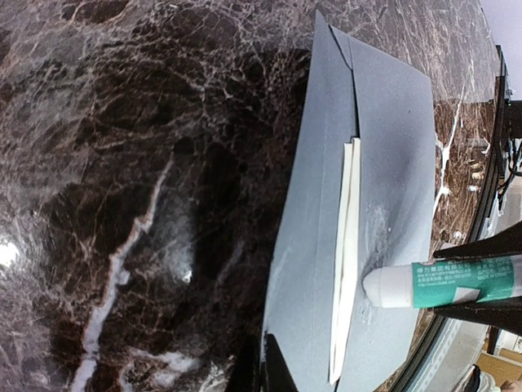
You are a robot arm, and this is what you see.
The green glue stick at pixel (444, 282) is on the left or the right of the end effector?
Right.
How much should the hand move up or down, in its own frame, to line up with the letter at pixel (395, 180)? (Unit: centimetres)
4.0 centimetres up.
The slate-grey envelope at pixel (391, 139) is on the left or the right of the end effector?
Right.
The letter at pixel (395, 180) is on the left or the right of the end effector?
Right.
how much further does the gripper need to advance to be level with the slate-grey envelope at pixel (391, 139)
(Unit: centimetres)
7.0 centimetres.
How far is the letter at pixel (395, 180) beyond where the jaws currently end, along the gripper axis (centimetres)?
6.5 centimetres.
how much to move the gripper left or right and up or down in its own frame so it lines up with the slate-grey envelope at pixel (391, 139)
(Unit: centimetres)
6.9 centimetres right, 6.1 centimetres up.
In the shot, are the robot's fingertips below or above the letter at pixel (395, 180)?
Below.
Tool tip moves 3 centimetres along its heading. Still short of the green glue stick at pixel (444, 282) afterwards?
No.
